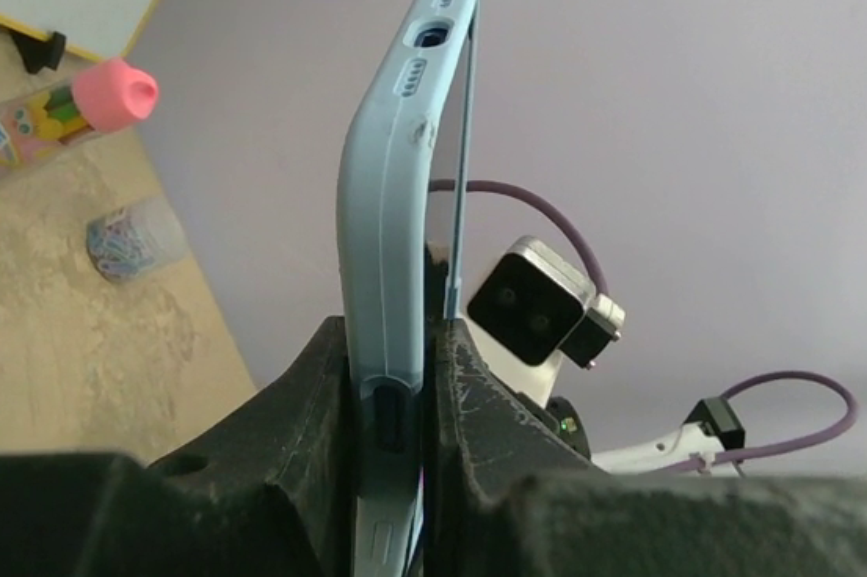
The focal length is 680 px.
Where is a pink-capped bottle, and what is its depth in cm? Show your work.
Position in the image: (21, 132)
Endpoints: (38, 93), (62, 149)
Span in the image = √((62 − 38)² + (149 − 93)²) = 61 px
Physical span ≈ 3.7 cm
Distance = focal length × physical span / span in the image = 680 × 3.7 / 61 = 41.2 cm
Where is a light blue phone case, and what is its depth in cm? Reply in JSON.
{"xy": [394, 124], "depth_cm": 9.2}
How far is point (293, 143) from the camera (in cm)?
72.7
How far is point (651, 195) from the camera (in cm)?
72.4
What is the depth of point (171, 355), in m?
0.59
